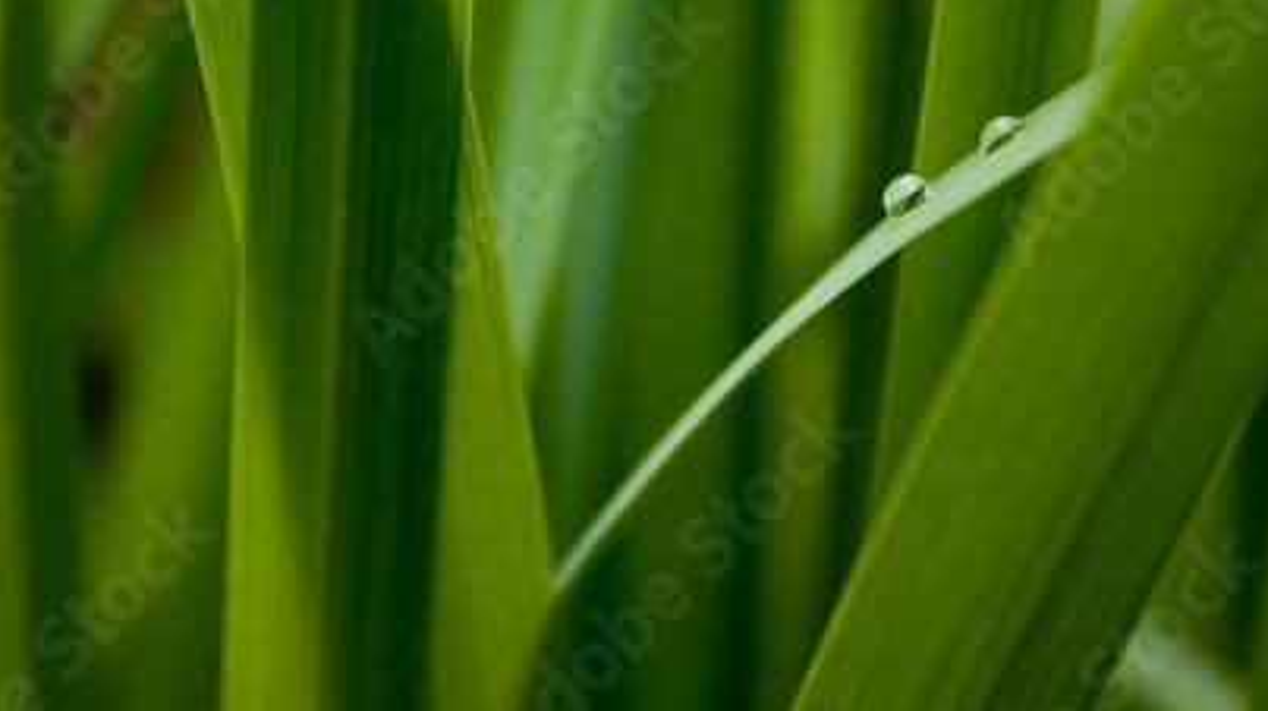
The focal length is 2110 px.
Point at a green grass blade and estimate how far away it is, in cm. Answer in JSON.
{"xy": [829, 287], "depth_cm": 24.1}
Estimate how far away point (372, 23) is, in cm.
22.8
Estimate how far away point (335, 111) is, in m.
0.227
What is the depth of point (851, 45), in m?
0.297
